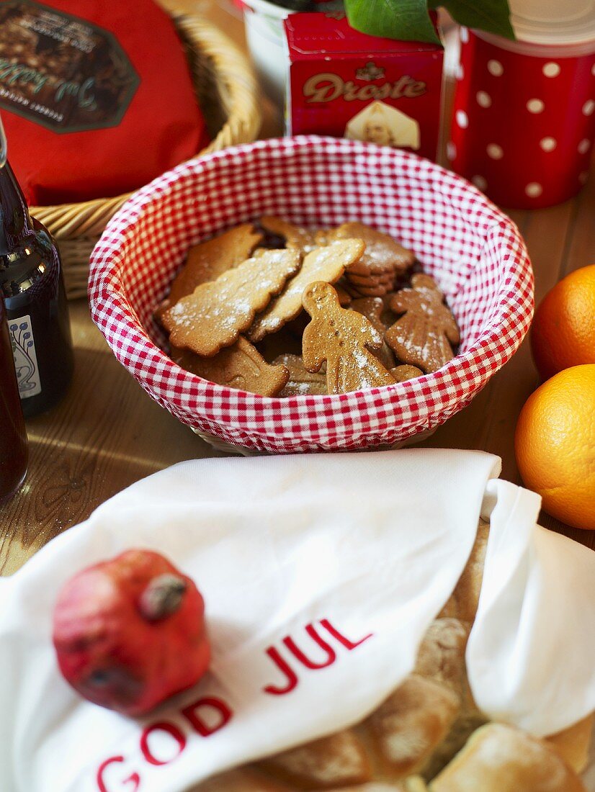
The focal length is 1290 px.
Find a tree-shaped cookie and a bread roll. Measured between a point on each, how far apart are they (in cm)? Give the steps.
Tree-shaped cookie: pixel (229, 302), depth ~ 74.2 cm
Bread roll: pixel (413, 723), depth ~ 58.9 cm
Difference across the image ~ 22.4 cm
Depth difference = 74.2 - 58.9 = 15.3 cm
Distance = sqrt(difference across the image**2 + depth difference**2) = sqrt(22.4**2 + 15.3**2) = 27.1 cm
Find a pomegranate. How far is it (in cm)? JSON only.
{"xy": [131, 632], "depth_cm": 55.2}
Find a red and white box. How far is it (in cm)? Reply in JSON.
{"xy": [362, 84], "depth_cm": 81.0}
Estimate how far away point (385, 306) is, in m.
0.776
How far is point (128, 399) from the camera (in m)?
0.786
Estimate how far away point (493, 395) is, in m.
0.785
